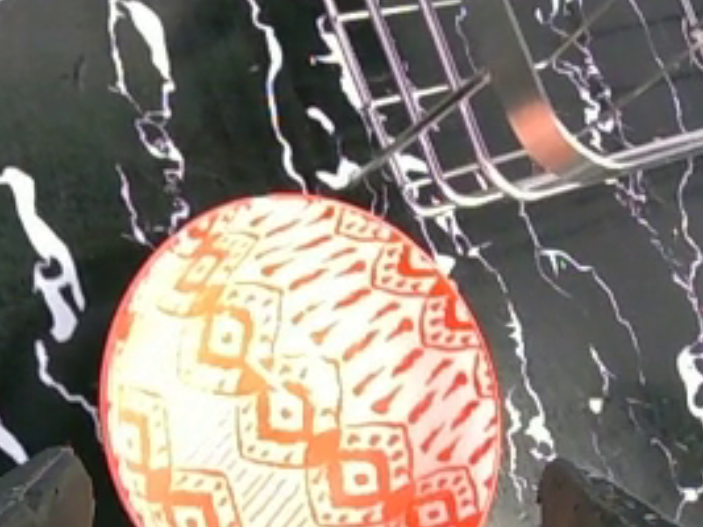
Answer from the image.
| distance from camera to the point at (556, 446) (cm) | 37.7 |
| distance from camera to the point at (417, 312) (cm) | 29.5 |
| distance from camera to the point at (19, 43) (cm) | 31.4 |
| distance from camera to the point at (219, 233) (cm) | 26.9 |
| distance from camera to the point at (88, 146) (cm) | 31.6 |
